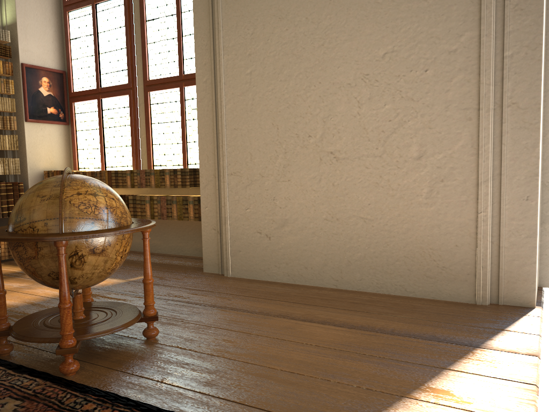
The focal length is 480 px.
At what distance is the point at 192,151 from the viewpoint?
7.61 meters

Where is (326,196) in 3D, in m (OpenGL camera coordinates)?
(0.60, 0.22, -5.44)

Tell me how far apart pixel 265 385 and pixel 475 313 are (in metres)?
2.40

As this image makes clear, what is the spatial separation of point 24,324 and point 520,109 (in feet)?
15.4

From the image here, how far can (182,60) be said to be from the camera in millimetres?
7457

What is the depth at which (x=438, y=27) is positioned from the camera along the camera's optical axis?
468 centimetres

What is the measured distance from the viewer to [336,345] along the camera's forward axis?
3731 mm

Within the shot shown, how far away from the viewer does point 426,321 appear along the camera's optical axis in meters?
4.26

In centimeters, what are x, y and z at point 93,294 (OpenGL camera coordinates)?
(-210, -91, -549)

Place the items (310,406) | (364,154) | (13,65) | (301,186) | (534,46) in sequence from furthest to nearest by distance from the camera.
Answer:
(13,65) → (301,186) → (364,154) → (534,46) → (310,406)

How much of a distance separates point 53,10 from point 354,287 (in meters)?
7.52

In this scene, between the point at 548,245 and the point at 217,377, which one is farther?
the point at 548,245

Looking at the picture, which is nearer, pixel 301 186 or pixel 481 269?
pixel 481 269

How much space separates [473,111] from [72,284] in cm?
389

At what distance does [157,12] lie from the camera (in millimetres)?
7699

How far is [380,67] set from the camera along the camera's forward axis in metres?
4.99

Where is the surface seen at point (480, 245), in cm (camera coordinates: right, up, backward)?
(202, -29, -466)

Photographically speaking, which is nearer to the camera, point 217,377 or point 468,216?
point 217,377

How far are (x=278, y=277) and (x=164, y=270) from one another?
6.00ft

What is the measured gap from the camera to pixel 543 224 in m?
5.25

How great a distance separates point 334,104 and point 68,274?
3295 mm

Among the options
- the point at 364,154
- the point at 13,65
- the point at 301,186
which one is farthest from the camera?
the point at 13,65

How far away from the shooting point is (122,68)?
821cm
